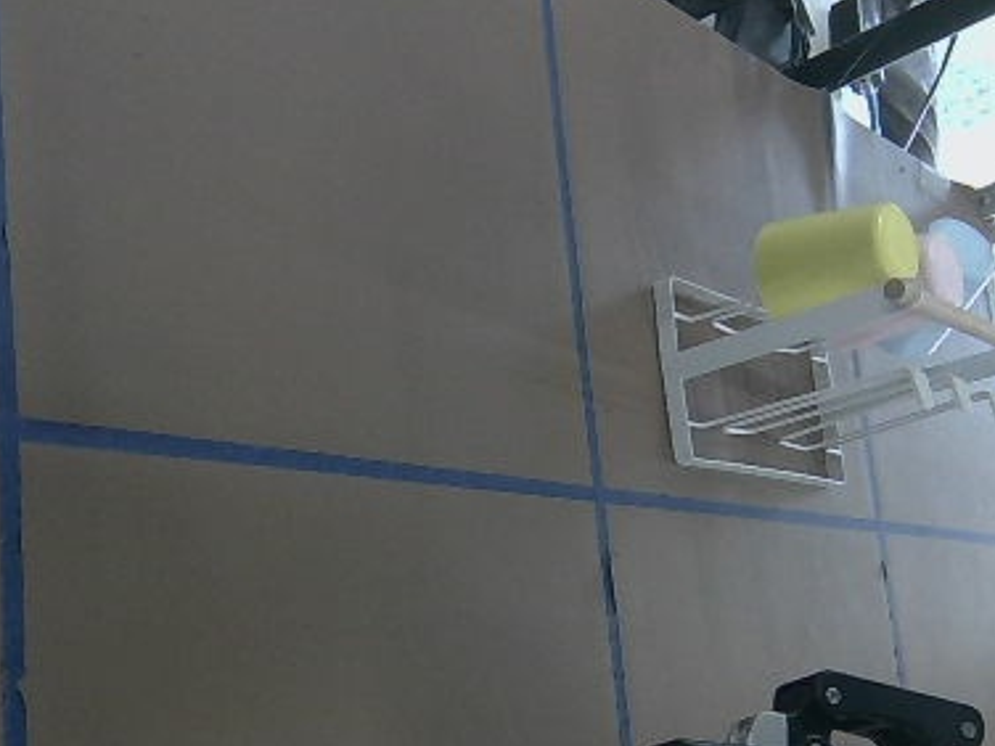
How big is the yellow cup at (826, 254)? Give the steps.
Physical size ≈ 9.9 cm
Edges: (756, 276), (912, 228)
Size in pixels = √((912 − 756)² + (276 − 228)²) = 163 px
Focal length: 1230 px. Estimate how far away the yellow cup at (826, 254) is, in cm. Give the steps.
Depth = focal length × physical size / size in pixels = 1230 × 9.9 / 163 = 74.7 cm
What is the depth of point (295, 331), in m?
0.612
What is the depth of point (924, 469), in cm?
115.1
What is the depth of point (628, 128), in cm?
87.8
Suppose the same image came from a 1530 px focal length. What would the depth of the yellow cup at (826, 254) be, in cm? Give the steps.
Depth = focal length × physical size / size in pixels = 1530 × 9.9 / 163 = 92.9 cm
